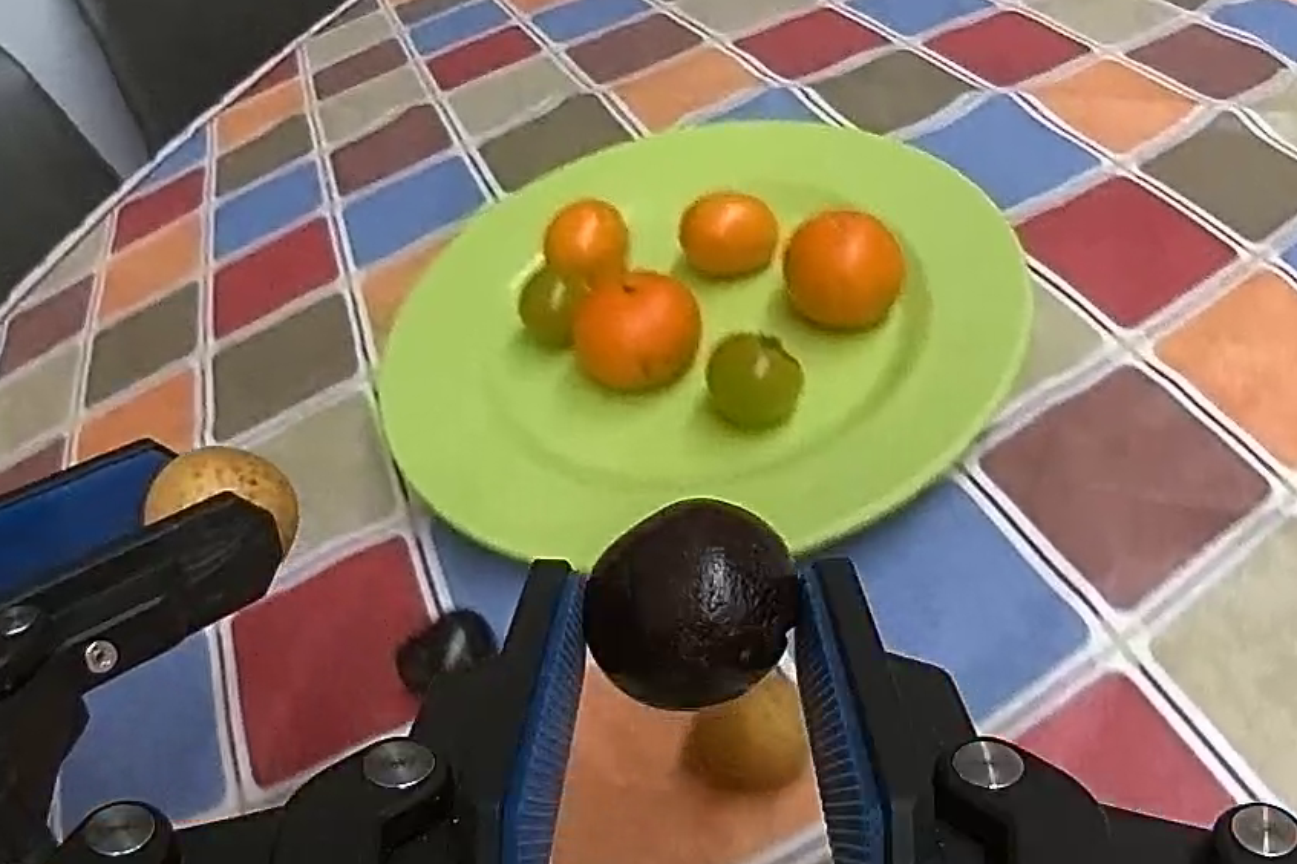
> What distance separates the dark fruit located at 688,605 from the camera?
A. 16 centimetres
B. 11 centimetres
B
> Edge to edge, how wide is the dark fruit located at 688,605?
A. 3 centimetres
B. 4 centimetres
A
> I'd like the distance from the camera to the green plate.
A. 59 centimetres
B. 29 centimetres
B
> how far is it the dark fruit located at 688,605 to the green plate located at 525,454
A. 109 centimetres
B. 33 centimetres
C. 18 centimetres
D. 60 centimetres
C
